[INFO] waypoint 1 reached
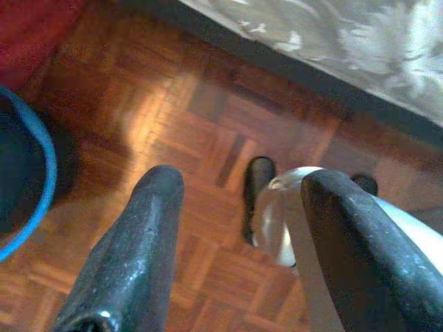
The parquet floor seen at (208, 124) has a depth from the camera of 24.6 inches.
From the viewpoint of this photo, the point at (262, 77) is 24.4 inches away.
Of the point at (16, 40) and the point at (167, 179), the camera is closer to the point at (167, 179).
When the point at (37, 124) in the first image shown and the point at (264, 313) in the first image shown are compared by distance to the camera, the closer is the point at (37, 124) in the first image shown.
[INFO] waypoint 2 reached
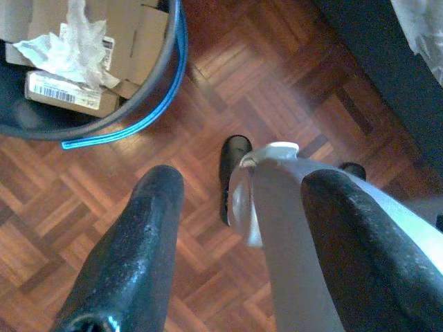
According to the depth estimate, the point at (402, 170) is 24.8 inches from the camera.
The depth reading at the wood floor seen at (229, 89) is 23.3 inches.
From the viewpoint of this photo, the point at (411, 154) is 24.6 inches away.
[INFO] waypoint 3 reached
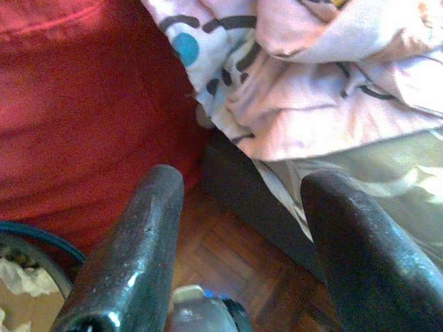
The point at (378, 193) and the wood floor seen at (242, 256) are 14.5 inches apart.
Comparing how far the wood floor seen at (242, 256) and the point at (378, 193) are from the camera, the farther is the wood floor seen at (242, 256).
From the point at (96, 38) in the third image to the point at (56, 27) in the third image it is 1.4 inches.
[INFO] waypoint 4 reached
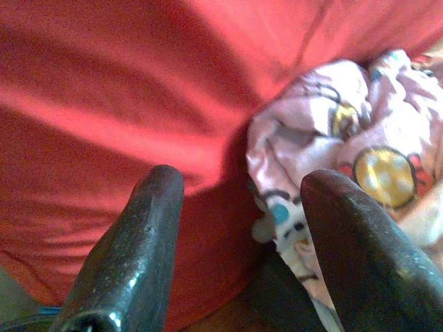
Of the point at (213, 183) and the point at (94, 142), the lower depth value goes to the point at (94, 142).
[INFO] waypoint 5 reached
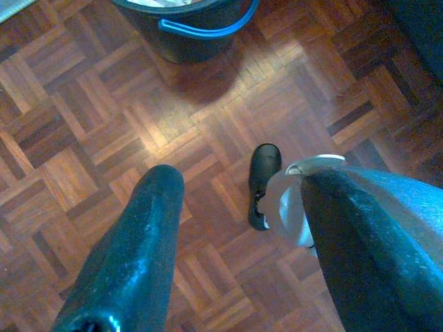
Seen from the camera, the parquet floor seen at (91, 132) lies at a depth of 25.8 inches.
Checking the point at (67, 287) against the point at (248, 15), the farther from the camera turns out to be the point at (67, 287).
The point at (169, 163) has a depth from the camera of 25.8 inches.
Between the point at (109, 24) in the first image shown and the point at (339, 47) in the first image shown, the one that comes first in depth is the point at (339, 47) in the first image shown.
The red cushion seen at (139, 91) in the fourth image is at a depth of 6.2 inches.
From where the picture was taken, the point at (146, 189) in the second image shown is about 3.1 inches away.
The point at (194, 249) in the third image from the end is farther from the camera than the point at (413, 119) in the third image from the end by 13.9 inches.
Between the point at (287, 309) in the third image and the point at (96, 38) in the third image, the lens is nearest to the point at (96, 38) in the third image.
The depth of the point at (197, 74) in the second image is 23.0 inches.
